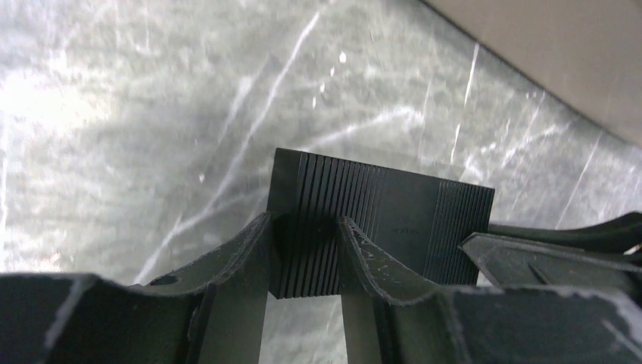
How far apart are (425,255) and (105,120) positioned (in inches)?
6.77

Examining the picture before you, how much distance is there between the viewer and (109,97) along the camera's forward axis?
126 mm

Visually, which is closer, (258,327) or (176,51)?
(258,327)

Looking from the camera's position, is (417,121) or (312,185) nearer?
(312,185)

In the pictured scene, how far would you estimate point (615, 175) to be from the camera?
1.155 ft

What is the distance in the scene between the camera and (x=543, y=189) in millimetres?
284

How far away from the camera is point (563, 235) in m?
0.216

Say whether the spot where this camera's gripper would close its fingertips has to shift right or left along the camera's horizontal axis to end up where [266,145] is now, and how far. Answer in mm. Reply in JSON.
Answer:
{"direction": "left", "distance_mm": 20}

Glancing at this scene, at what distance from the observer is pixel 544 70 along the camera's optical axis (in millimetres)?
230

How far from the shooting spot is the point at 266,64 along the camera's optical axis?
6.05 inches

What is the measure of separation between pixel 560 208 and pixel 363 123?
240 mm

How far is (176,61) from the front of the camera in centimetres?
13.5

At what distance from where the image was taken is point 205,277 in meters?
0.077

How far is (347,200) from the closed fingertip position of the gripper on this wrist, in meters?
0.022

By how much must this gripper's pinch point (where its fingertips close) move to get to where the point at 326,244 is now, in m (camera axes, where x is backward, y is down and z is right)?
(-0.001, 0.010, 0.009)

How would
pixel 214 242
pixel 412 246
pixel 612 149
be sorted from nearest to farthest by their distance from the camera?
pixel 214 242 < pixel 412 246 < pixel 612 149

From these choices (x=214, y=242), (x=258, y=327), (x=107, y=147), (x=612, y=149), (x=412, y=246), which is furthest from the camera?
(x=612, y=149)

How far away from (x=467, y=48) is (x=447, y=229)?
0.398 feet

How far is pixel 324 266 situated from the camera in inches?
5.95

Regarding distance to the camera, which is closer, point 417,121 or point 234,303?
point 234,303

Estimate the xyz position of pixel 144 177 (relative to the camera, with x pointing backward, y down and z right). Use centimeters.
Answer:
(-13.5, -0.3, -7.3)

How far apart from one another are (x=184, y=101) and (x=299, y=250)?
8.1 cm

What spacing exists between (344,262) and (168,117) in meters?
0.094

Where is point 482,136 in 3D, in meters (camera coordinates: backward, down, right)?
(-0.236, -0.035, 0.118)

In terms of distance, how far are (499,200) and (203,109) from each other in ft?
0.746

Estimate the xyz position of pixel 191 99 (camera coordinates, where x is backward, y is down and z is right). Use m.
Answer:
(-0.140, -0.036, -0.055)

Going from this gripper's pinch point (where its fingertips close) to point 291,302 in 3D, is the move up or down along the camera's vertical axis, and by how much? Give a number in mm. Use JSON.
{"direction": "down", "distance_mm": 46}
